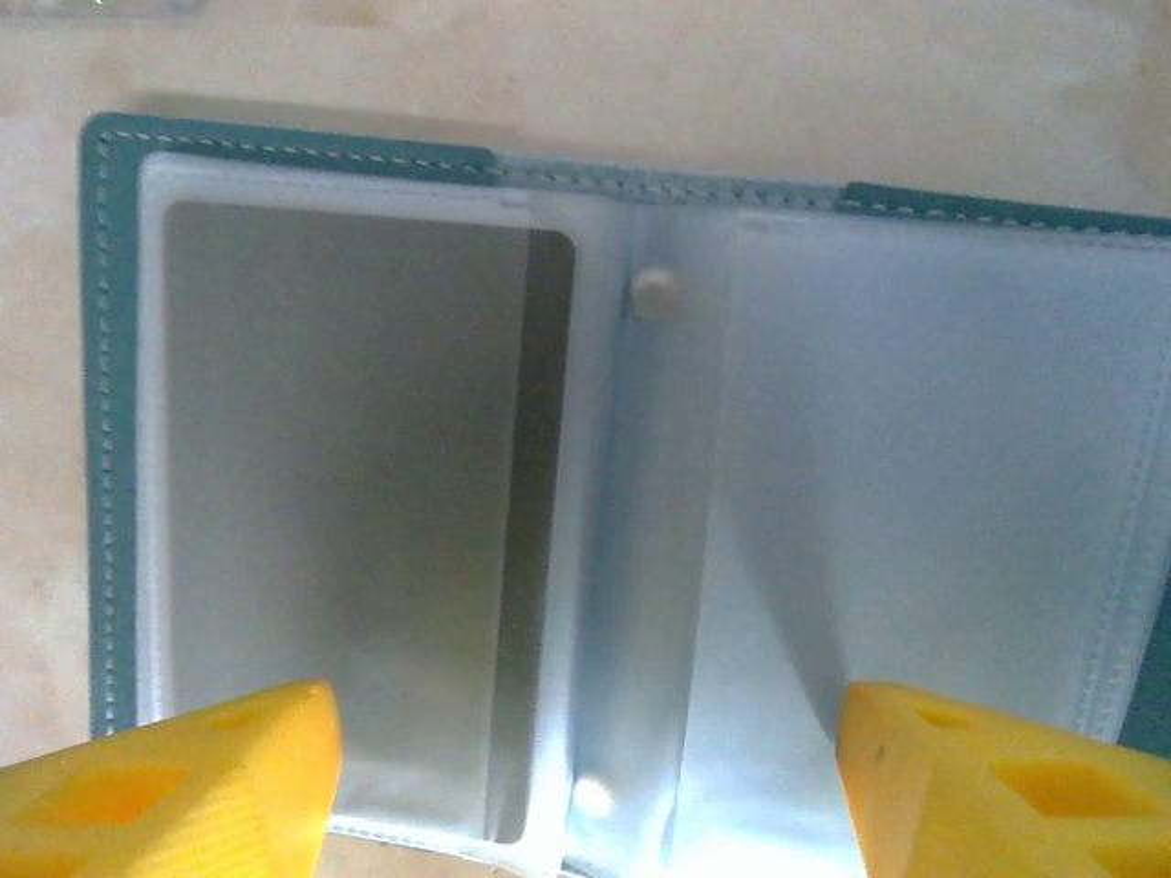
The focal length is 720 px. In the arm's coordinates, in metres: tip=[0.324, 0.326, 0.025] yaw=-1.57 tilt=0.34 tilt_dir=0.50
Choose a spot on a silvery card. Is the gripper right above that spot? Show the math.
Silvery card: at (350, 492)
Where the gripper would land: (593, 709)
Gap right in the picture ≈ -0.033 m
Gap up in the picture ≈ 0.028 m
Picture right, in the arm's axes = (cos(yaw), sin(yaw)) = (cos(-1.57), sin(-1.57)) = (0.001, -1.000)
Picture up, in the arm's axes = (-sin(yaw), cos(yaw)) = (1.000, 0.001)
Move = gap right × picture right + gap up × picture up = -0.033 × (0.001, -1.000) + 0.028 × (1.000, 0.001) = (0.028, 0.033) m
New position = tip + move = (0.324, 0.326) + (0.028, 0.033) = (0.352, 0.359) m
Length of the move = √(0.028² + 0.033²) = 0.043 m
Lined up (within 0.02 m)? 0.043 ≥ 0.02, so no
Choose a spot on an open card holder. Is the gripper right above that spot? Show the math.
Open card holder: at (917, 460)
Where the gripper would land: (593, 709)
Gap right in the picture ≈ 0.039 m
Gap up in the picture ≈ 0.034 m
Picture right, in the arm's axes = (cos(yaw), sin(yaw)) = (cos(-1.57), sin(-1.57)) = (0.001, -1.000)
Picture up, in the arm's axes = (-sin(yaw), cos(yaw)) = (1.000, 0.001)
Move = gap right × picture right + gap up × picture up = 0.039 × (0.001, -1.000) + 0.034 × (1.000, 0.001) = (0.034, -0.039) m
New position = tip + move = (0.324, 0.326) + (0.034, -0.039) = (0.358, 0.287) m
Length of the move = √(0.034² + (-0.039)²) = 0.052 m
Lined up (within 0.02 m)? 0.052 ≥ 0.02, so no
